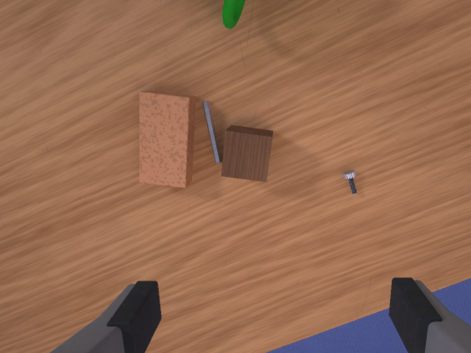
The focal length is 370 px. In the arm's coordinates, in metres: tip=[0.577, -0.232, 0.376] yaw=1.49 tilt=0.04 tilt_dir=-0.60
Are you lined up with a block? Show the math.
Block: pixel (246, 153)
Going straight down, the gripper lands at: (278, 151)
Gap right in the picture ~ -0.033 m
Gap up in the picture ~ 0.007 m
Picture right, in the arm's axes = (cos(yaw), sin(yaw)) = (cos(1.49), sin(1.49)) = (0.081, 0.997)
Picture up, in the arm's axes = (-sin(yaw), cos(yaw)) = (-0.997, 0.081)
Move = gap right * picture right + gap up * picture up = -0.033 * (0.081, 0.997) + 0.007 * (-0.997, 0.081) = (-0.010, -0.032) m
New position = tip + move = (0.577, -0.232) + (-0.010, -0.032) = (0.567, -0.264) m
Distance to move = sqrt((-0.010)**2 + (-0.032)**2) = 0.034 m
Lined up (within 0.02 m)? 0.034 >= 0.02, so no
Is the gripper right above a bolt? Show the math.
Bolt: pixel (350, 177)
Going straight down, the gripper lands at: (278, 151)
Gap right in the picture ~ 0.081 m
Gap up in the picture ~ -0.028 m
Picture right, in the arm's axes = (cos(yaw), sin(yaw)) = (cos(1.49), sin(1.49)) = (0.081, 0.997)
Picture up, in the arm's axes = (-sin(yaw), cos(yaw)) = (-0.997, 0.081)
Move = gap right * picture right + gap up * picture up = 0.081 * (0.081, 0.997) + (-0.028) * (-0.997, 0.081) = (0.034, 0.078) m
New position = tip + move = (0.577, -0.232) + (0.034, 0.078) = (0.611, -0.154) m
Distance to move = sqrt(0.034**2 + 0.078**2) = 0.085 m
Lined up (within 0.02 m)? 0.085 >= 0.02, so no
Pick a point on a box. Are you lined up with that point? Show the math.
Box: pixel (166, 138)
Going straight down, the gripper lands at: (278, 151)
Gap right in the picture ~ -0.119 m
Gap up in the picture ~ 0.020 m
Picture right, in the arm's axes = (cos(yaw), sin(yaw)) = (cos(1.49), sin(1.49)) = (0.081, 0.997)
Picture up, in the arm's axes = (-sin(yaw), cos(yaw)) = (-0.997, 0.081)
Move = gap right * picture right + gap up * picture up = -0.119 * (0.081, 0.997) + 0.020 * (-0.997, 0.081) = (-0.030, -0.117) m
New position = tip + move = (0.577, -0.232) + (-0.030, -0.117) = (0.547, -0.349) m
Distance to move = sqrt((-0.030)**2 + (-0.117)**2) = 0.121 m
Lined up (within 0.02 m)? 0.121 >= 0.02, so no
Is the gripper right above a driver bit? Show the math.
Driver bit: pixel (211, 131)
Going straight down, the gripper lands at: (278, 151)
Gap right in the picture ~ -0.075 m
Gap up in the picture ~ 0.024 m
Picture right, in the arm's axes = (cos(yaw), sin(yaw)) = (cos(1.49), sin(1.49)) = (0.081, 0.997)
Picture up, in the arm's axes = (-sin(yaw), cos(yaw)) = (-0.997, 0.081)
Move = gap right * picture right + gap up * picture up = -0.075 * (0.081, 0.997) + 0.024 * (-0.997, 0.081) = (-0.030, -0.073) m
New position = tip + move = (0.577, -0.232) + (-0.030, -0.073) = (0.547, -0.305) m
Distance to move = sqrt((-0.030)**2 + (-0.073)**2) = 0.079 m
Lined up (within 0.02 m)? 0.079 >= 0.02, so no
